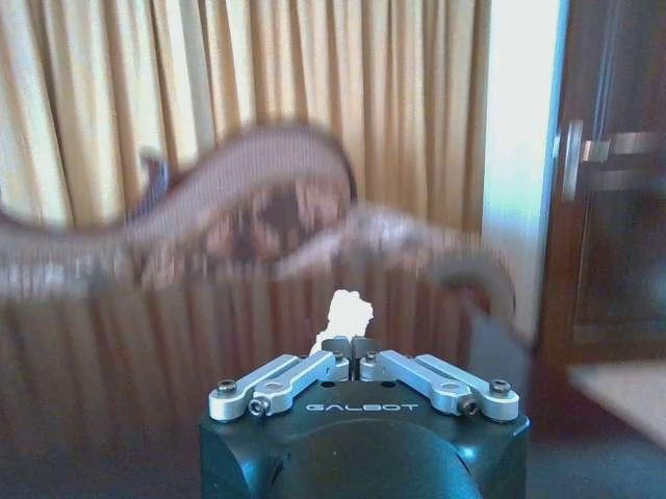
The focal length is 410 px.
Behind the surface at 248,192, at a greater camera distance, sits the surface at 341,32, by 2.3 ft.
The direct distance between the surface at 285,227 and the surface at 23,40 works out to 4.9 ft.
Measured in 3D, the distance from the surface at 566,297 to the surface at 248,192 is 4.4 ft.
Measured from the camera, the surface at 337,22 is 6.9 ft away.
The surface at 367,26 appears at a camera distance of 7.0 ft.
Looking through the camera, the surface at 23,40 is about 5.8 ft away.
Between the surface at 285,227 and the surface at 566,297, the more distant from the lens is the surface at 566,297.
